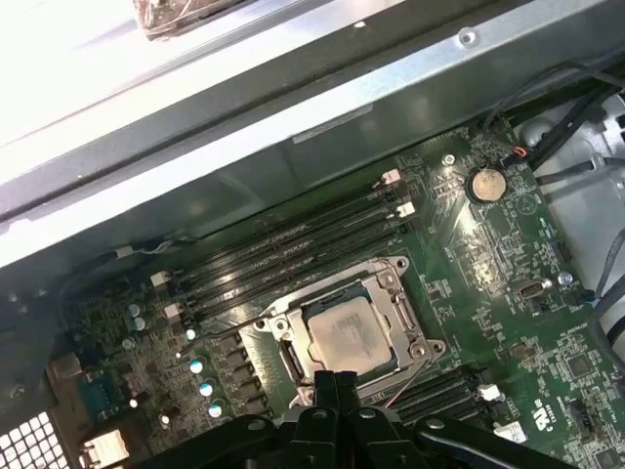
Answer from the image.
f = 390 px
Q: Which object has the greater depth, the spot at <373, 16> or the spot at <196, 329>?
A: the spot at <196, 329>
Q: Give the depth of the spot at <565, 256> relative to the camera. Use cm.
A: 22.9 cm
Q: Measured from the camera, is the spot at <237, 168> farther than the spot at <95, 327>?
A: no
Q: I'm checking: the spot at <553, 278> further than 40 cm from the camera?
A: no
